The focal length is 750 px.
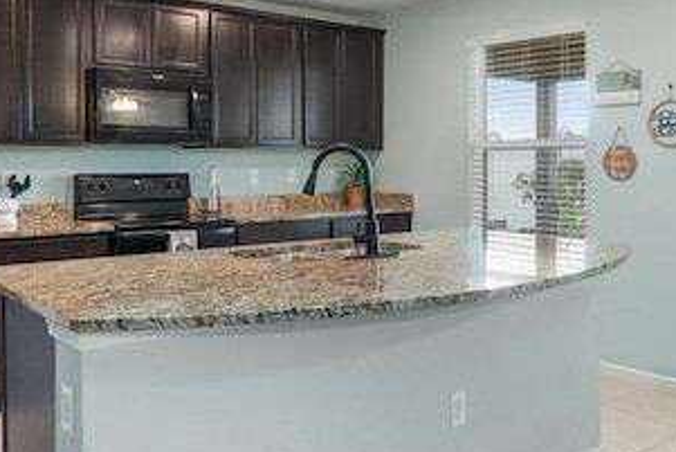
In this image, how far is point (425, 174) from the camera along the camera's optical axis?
5.61m

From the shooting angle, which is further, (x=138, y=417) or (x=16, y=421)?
(x=16, y=421)

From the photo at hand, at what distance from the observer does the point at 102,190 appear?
466cm

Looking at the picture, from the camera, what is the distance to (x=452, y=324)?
2.52 metres

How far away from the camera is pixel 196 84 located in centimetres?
474

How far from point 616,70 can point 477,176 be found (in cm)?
127

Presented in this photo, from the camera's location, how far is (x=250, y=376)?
6.70 ft

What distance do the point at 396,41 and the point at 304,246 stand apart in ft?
10.7

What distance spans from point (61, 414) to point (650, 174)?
11.3ft

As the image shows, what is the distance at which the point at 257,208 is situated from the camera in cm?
553

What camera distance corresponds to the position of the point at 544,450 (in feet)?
9.61

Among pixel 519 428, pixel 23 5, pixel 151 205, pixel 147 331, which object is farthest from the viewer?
pixel 151 205

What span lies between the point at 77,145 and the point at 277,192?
1690mm

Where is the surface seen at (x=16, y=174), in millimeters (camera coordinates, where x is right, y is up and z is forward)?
(-1915, 315, 4412)

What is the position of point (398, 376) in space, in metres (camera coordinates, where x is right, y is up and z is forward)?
(0.19, -0.46, 2.39)

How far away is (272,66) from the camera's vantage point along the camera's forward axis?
5.19 m

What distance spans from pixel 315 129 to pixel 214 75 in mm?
923

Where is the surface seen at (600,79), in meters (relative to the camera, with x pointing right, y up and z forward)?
(1.55, 0.87, 4.35)

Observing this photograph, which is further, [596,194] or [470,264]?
[596,194]

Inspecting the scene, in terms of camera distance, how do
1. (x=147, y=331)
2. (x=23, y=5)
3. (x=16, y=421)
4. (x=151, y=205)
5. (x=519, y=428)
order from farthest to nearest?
(x=151, y=205), (x=23, y=5), (x=519, y=428), (x=16, y=421), (x=147, y=331)

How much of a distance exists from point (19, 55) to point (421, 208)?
119 inches

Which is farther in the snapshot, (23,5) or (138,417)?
(23,5)

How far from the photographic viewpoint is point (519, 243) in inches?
122
